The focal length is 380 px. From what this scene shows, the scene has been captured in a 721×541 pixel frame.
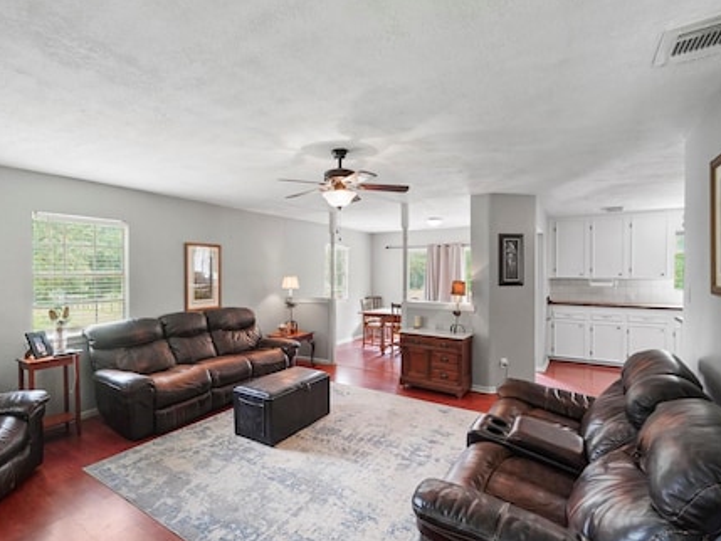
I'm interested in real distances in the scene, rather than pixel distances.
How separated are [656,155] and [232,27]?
3.54m

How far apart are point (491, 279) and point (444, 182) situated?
1549mm

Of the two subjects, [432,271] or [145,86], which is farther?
[432,271]

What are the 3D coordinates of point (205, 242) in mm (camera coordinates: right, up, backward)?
(-2293, 407, -5330)

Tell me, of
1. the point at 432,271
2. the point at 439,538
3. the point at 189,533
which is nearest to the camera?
the point at 439,538

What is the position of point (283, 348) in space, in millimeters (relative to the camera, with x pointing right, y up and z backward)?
(-1112, -1076, -5179)

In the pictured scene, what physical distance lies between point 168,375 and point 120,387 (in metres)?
0.52

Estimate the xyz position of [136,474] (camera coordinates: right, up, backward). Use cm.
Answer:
(-173, -156, -273)

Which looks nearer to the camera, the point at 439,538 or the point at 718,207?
the point at 439,538

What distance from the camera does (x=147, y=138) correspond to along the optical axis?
2.63 m

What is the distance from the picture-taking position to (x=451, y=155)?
132 inches

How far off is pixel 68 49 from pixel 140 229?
3.32 m

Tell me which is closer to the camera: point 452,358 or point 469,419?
point 469,419

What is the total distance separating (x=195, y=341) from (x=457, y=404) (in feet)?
10.8

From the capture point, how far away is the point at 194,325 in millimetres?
4693

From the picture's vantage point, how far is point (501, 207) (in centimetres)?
515

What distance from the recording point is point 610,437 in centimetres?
220

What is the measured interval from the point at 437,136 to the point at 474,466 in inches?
84.4

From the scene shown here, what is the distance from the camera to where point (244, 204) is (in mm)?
5453

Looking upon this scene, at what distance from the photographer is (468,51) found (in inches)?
69.0

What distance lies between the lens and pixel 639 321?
6374 mm

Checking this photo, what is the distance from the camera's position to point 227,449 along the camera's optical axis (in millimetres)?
3195

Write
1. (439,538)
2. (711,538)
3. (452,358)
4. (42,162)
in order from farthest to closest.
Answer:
(452,358)
(42,162)
(439,538)
(711,538)
